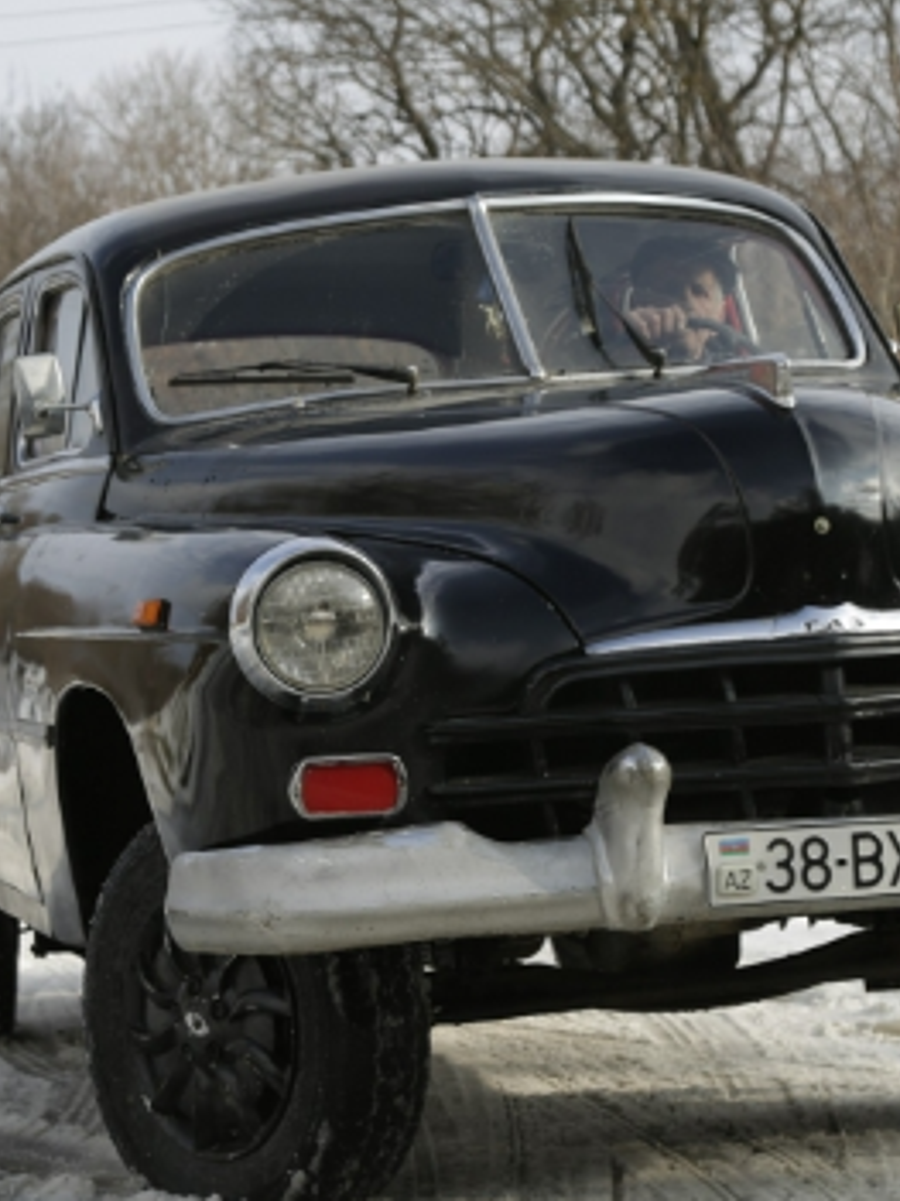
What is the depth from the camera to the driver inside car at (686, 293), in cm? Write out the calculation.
Edge pixels: (682, 238), (682, 365)
Real size across the view ≈ 27.3 cm
Size in pixels = 365 - 238 = 127 px
Focal length ≈ 2620 px
Depth = focal length * real size / size in pixels = 2620 * 27.3 / 127 = 563.2 cm
